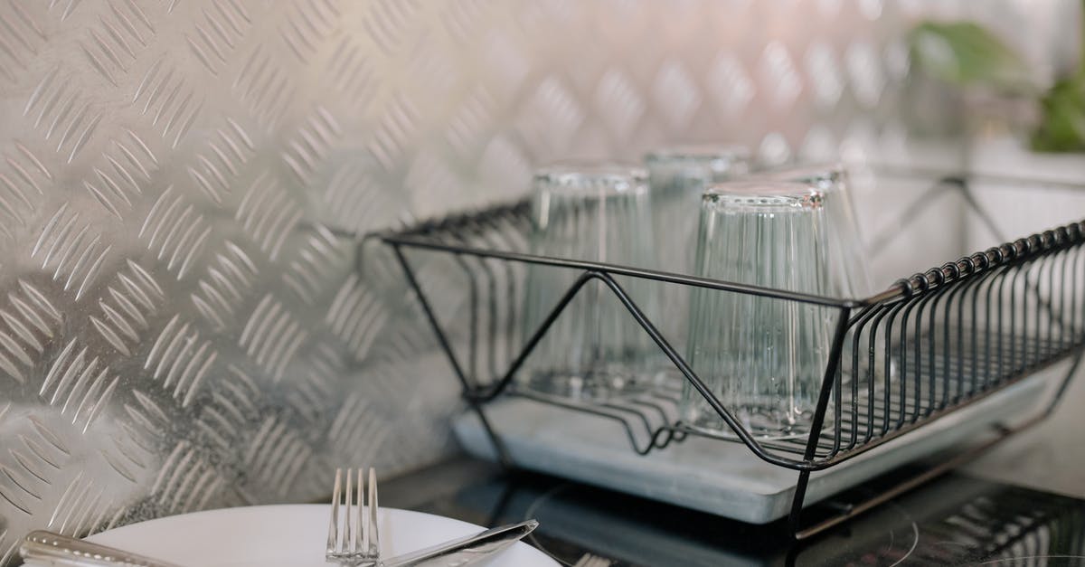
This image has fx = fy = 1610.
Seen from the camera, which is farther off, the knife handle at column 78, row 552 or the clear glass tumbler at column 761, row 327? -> the clear glass tumbler
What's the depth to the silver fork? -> 82.9 cm
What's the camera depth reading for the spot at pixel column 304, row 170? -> 92.7 cm
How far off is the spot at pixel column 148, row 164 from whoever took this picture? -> 84.2 cm
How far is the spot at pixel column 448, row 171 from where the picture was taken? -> 102.0 cm
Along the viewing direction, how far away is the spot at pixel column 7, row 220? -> 79.0 cm
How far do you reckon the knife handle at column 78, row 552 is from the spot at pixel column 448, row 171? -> 37.4 cm
